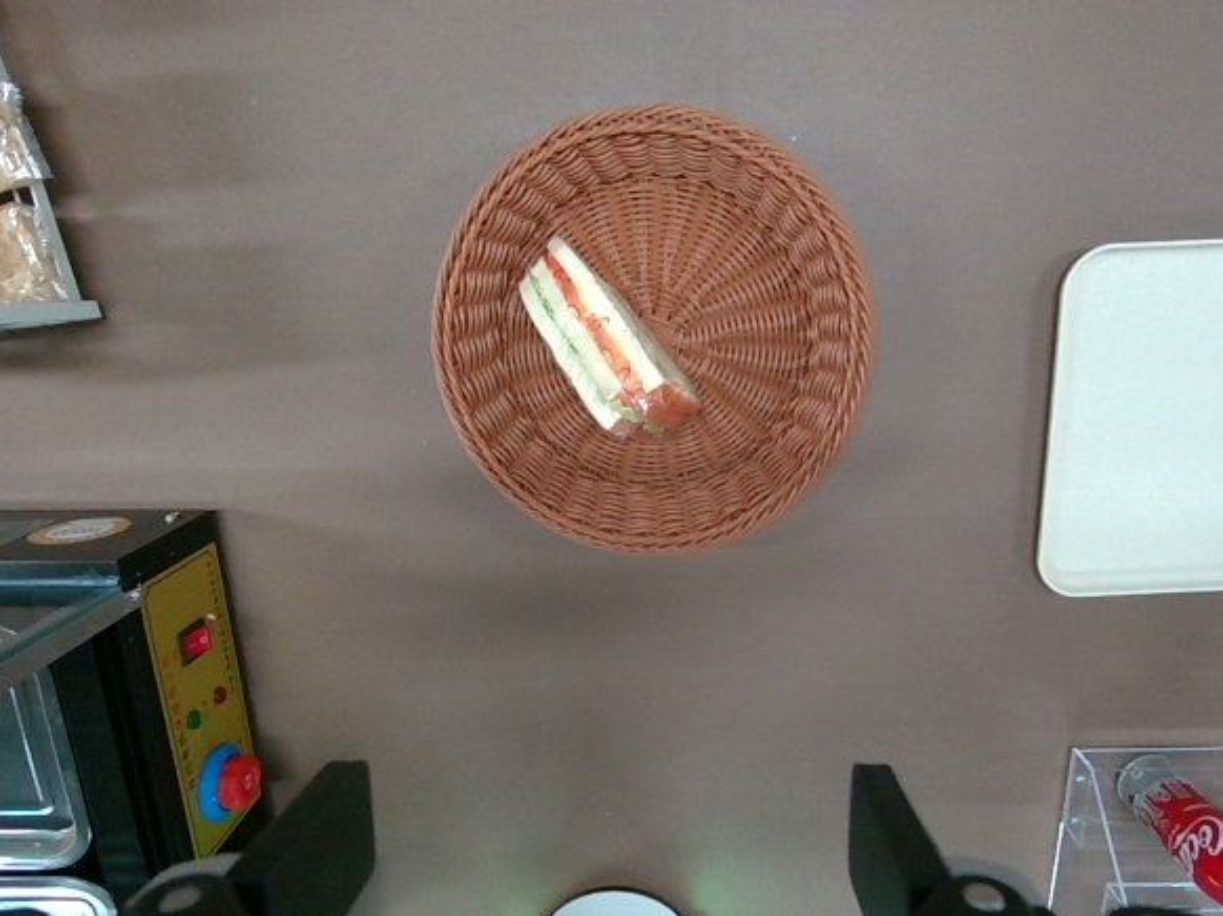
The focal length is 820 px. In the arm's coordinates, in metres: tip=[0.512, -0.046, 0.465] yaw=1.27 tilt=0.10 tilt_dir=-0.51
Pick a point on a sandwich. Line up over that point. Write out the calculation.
Sandwich: at (627, 379)
Where the gripper would land: (671, 421)
Offset right in the image ≈ -0.023 m
Offset up in the image ≈ 0.044 m
Image right, in the arm's axes = (cos(yaw), sin(yaw)) = (cos(1.27), sin(1.27)) = (0.296, 0.955)
Image up, in the arm's axes = (-sin(yaw), cos(yaw)) = (-0.955, 0.296)
Move = offset right × image right + offset up × image up = -0.023 × (0.296, 0.955) + 0.044 × (-0.955, 0.296) = (-0.049, -0.009) m
Goal = tip + move = (0.512, -0.046) + (-0.049, -0.009) = (0.463, -0.055) m
Distance to move = √((-0.049)² + (-0.009)²) = 0.050 m
Lined up before moving (within 0.02 m)? 0.050 ≥ 0.02, so no
